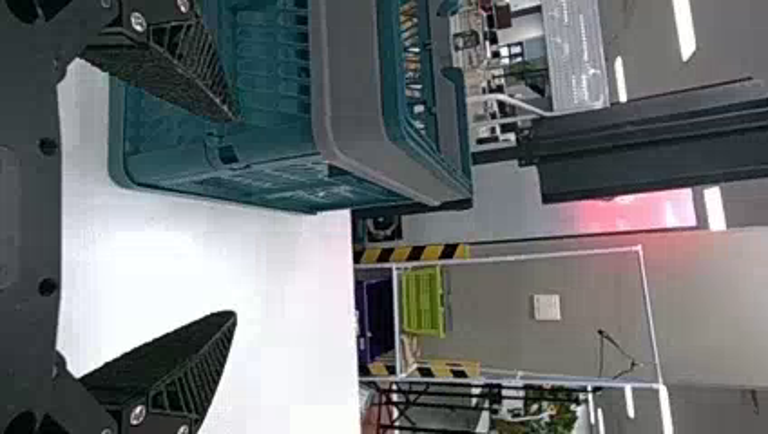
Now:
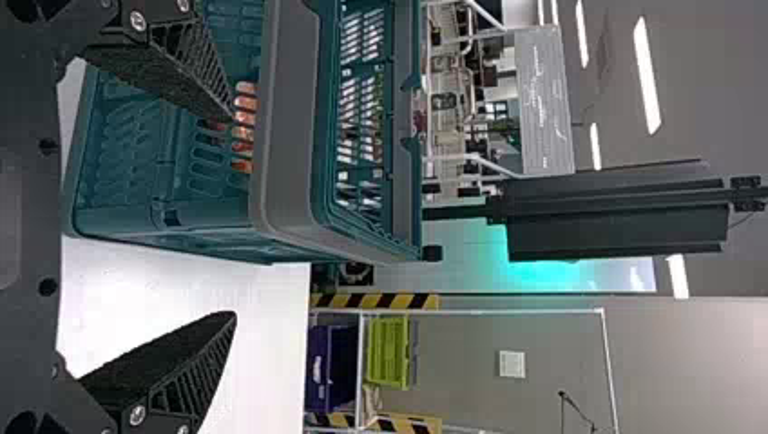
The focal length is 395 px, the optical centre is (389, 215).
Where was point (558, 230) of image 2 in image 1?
[594, 167]
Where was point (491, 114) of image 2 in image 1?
[506, 58]
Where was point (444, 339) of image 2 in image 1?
[477, 286]
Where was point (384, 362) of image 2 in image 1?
[420, 312]
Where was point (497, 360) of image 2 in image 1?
[531, 304]
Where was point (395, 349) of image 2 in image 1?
[430, 299]
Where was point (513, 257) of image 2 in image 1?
[546, 199]
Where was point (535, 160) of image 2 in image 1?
[565, 96]
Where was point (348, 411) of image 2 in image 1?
[388, 360]
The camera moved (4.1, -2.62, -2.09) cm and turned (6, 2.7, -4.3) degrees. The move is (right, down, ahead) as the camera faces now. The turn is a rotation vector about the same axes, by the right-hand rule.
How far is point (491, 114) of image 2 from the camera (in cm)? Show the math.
Match in image 1: (506, 58)
Lens distortion: small
Corrected for the turn = (506, 58) rotated by (-6, -2.7, 4.3) degrees = (492, 114)
Shift in x = 492 - 491 = 1 px, too small to triangulate
Depth ≈ 730.1 cm
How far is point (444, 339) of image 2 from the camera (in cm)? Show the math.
Match in image 1: (477, 286)
Lens distortion: small
Corrected for the turn = (477, 286) rotated by (-6, -2.7, 4.3) degrees = (452, 335)
Shift in x = 452 - 444 = 8 px, too small to triangulate
Depth ≈ 210.3 cm
